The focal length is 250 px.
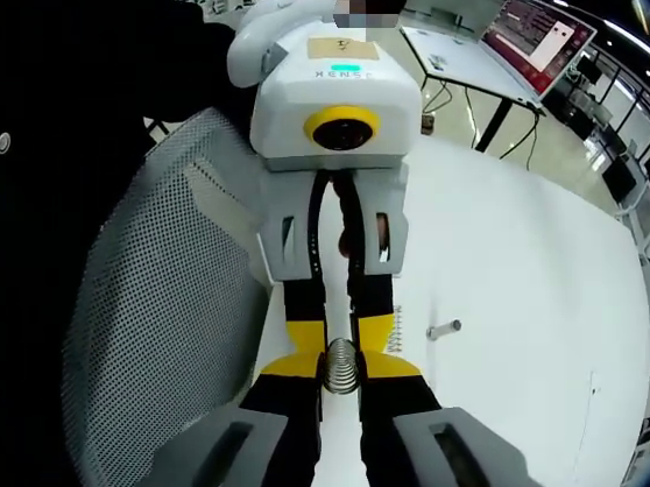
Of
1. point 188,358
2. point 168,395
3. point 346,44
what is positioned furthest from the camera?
point 188,358

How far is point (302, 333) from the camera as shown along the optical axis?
12.9 centimetres

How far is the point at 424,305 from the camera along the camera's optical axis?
0.870ft

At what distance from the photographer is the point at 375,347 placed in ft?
0.421

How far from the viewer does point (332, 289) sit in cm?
27.4

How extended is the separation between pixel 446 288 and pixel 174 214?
303 mm

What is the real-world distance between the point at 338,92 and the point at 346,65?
11 millimetres

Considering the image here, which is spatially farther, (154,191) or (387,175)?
(154,191)

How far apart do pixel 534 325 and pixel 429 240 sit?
0.697 feet

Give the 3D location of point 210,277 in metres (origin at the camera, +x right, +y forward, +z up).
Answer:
(-0.111, 0.218, -0.033)

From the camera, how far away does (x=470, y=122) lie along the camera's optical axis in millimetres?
1112

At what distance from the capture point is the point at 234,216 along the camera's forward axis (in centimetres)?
24.6

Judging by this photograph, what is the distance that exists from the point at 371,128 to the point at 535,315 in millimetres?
371

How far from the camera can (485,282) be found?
28.0 cm

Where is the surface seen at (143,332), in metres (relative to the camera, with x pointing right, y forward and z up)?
(-0.146, 0.149, -0.070)

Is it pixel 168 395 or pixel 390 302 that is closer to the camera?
pixel 390 302

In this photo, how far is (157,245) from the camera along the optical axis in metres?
0.167

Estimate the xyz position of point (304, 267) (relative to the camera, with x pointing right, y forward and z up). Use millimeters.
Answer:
(-11, 128, -12)

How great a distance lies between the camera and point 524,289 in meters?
0.273

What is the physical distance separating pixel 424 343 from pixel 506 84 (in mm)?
490

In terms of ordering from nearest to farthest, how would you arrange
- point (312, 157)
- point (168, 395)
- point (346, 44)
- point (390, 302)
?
1. point (346, 44)
2. point (312, 157)
3. point (390, 302)
4. point (168, 395)

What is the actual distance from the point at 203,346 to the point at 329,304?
0.464ft

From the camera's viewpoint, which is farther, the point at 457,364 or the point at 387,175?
the point at 457,364
